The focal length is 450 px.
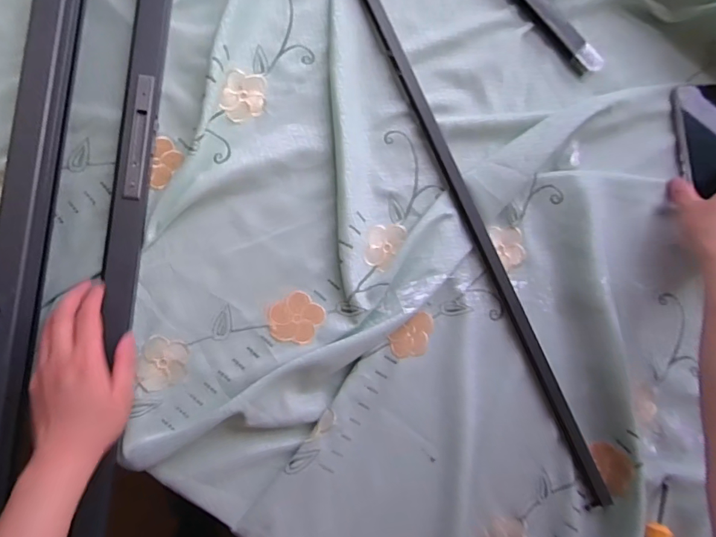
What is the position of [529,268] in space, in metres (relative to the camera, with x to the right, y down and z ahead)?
(0.208, 0.001, 0.575)

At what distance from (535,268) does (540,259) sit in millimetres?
13

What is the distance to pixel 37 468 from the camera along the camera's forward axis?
0.354 m

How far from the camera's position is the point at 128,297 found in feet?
1.570

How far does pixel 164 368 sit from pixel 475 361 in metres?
0.356

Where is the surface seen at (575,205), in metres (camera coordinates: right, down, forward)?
(0.256, -0.073, 0.566)

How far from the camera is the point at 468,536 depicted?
0.522 meters

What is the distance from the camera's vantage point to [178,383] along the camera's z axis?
485 millimetres

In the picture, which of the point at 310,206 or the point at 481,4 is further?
the point at 481,4

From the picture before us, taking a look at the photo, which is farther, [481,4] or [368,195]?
[481,4]

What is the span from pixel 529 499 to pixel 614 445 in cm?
11.7

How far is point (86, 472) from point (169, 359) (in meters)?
0.138

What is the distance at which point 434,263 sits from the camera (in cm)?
52.9

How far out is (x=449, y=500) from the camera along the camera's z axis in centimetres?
52.3

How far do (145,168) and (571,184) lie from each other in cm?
49.4

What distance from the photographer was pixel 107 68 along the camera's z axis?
19.92 inches

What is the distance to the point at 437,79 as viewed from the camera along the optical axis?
570 mm

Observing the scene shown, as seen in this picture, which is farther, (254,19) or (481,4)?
(481,4)

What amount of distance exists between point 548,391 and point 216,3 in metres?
0.602

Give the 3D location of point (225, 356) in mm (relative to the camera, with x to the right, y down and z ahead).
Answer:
(-148, 99, 492)

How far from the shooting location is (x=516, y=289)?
1.844 ft
